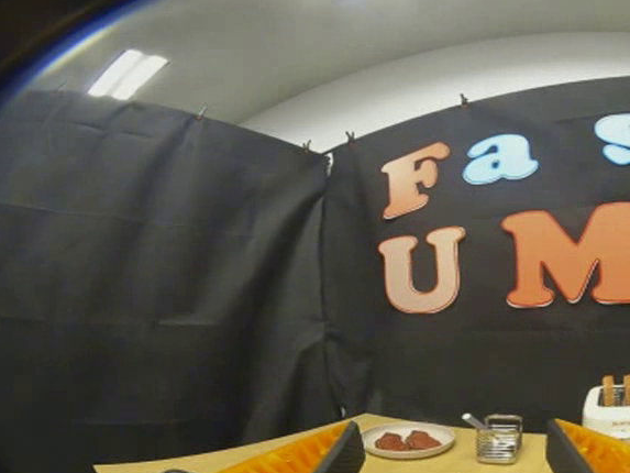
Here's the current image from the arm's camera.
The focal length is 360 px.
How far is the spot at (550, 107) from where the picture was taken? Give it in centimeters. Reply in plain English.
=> The estimated depth of the spot at (550, 107) from the camera is 87.8 centimeters.
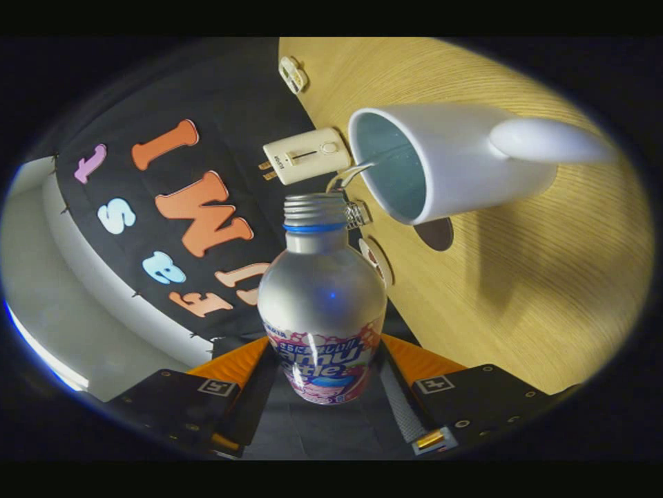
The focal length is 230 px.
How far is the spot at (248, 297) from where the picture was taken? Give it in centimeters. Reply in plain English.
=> The estimated depth of the spot at (248, 297) from the camera is 117.3 centimeters.
